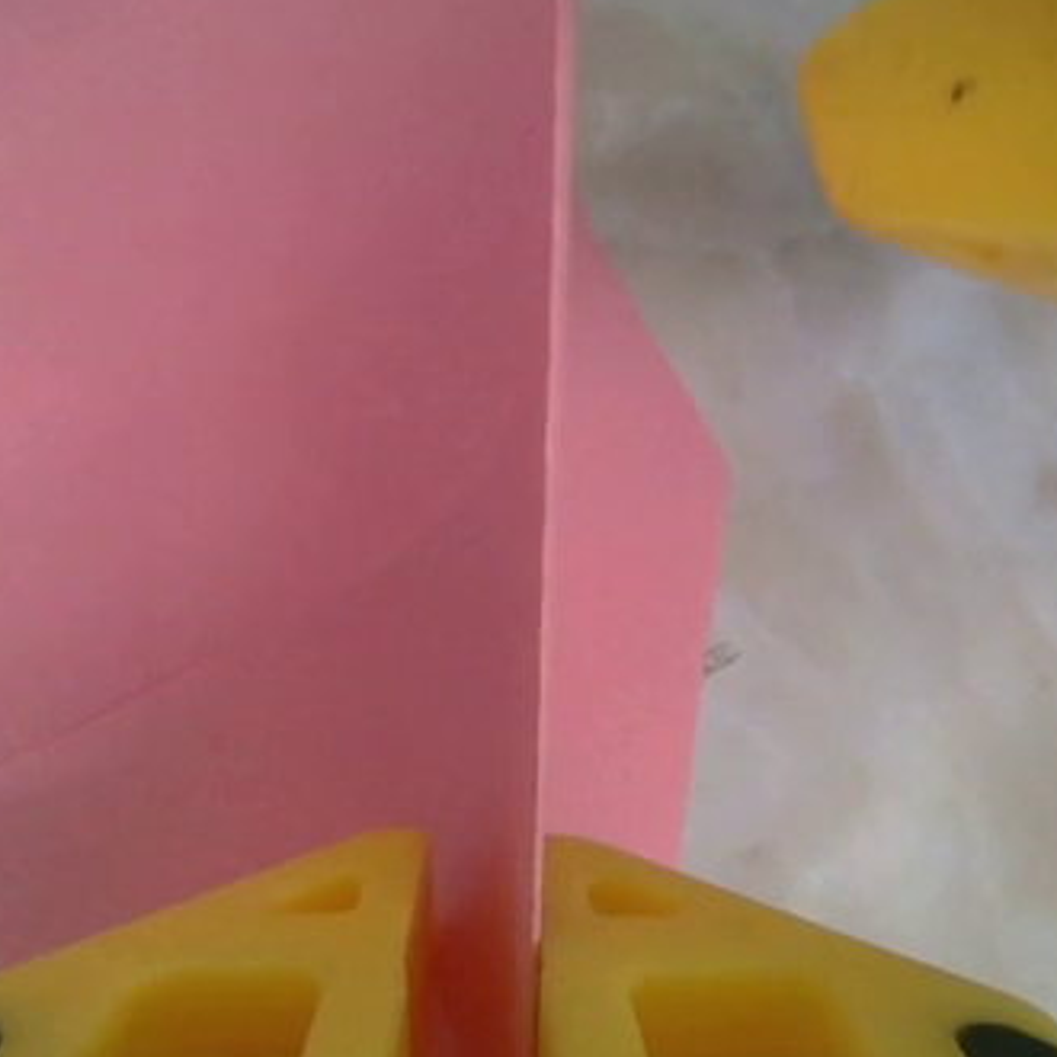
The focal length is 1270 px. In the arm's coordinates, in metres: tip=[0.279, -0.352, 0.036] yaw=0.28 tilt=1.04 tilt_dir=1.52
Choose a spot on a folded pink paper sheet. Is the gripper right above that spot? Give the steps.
Folded pink paper sheet: pixel (206, 232)
Spot straight below the gripper: (363, 926)
Gap right in the picture ~ -0.022 m
Gap up in the picture ~ 0.067 m
Picture right, in the arm's axes = (cos(yaw), sin(yaw)) = (cos(0.28), sin(0.28)) = (0.961, 0.276)
Picture up, in the arm's axes = (-sin(yaw), cos(yaw)) = (-0.276, 0.961)
Move = gap right * picture right + gap up * picture up = -0.022 * (0.961, 0.276) + 0.067 * (-0.276, 0.961) = (-0.040, 0.058) m
Target = tip + move = (0.279, -0.352) + (-0.040, 0.058) = (0.239, -0.294) m
Length of the move = sqrt((-0.040)**2 + 0.058**2) = 0.070 m
Lined up (within 0.02 m)? 0.070 >= 0.02, so no
